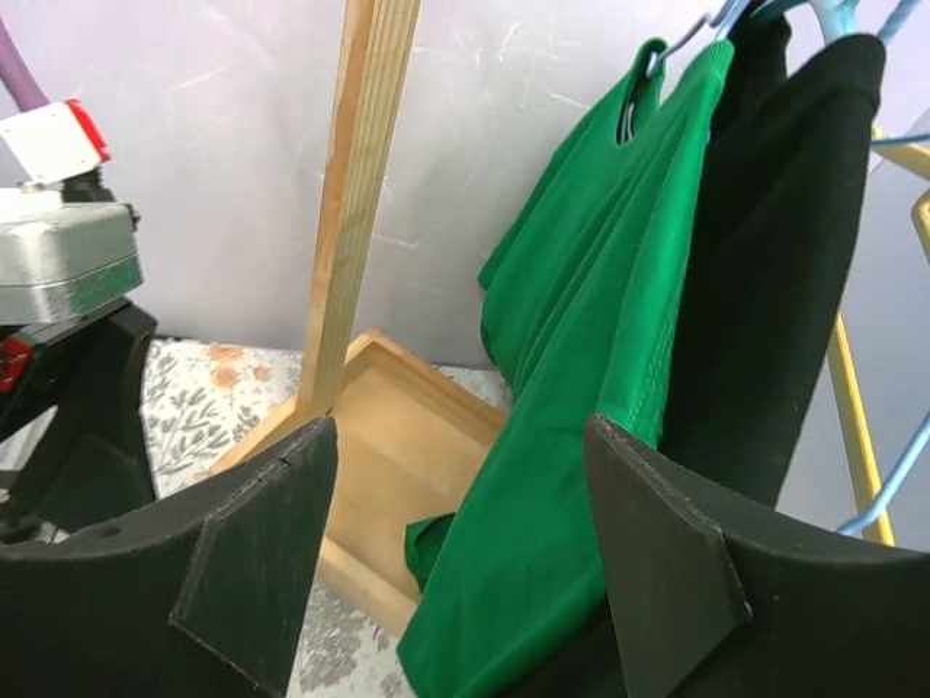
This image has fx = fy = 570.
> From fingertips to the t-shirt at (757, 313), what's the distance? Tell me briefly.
About 0.090 m straight-line.
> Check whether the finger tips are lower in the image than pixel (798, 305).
Yes.
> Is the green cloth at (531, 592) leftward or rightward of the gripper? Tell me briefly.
For the green cloth at (531, 592), it's right.
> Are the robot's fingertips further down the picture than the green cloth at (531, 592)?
No.
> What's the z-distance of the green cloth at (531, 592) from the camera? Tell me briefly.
The green cloth at (531, 592) sits about 0.199 m away.
